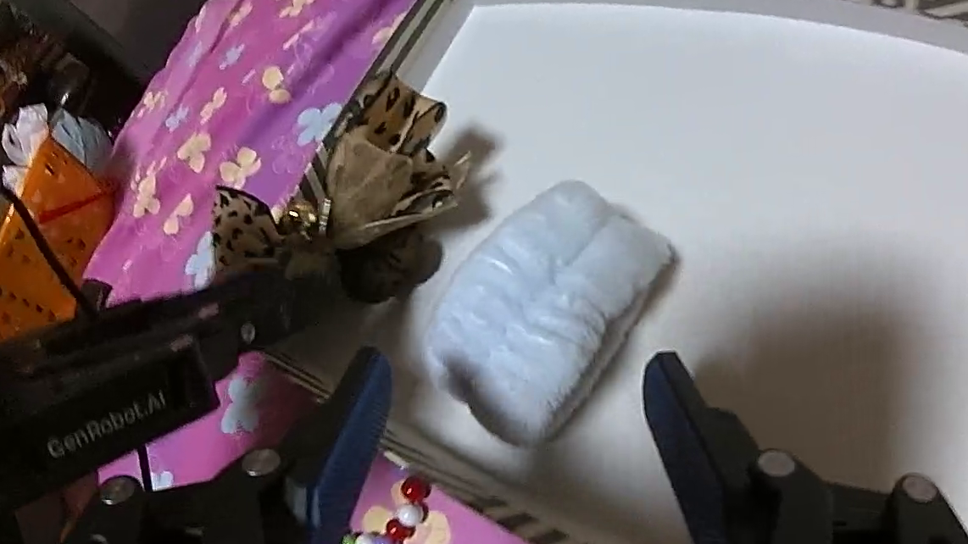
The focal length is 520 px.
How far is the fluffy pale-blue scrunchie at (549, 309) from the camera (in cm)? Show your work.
Actual span ≈ 7.3 cm
Edges: (470, 408), (610, 203)
Span in the image = √((610 − 470)² + (408 − 203)²) = 248 px
Depth = focal length × actual span ÷ span in the image = 520 × 7.3 ÷ 248 = 15.3 cm
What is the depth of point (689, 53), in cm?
21.3
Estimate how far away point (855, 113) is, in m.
0.167
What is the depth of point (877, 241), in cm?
14.6
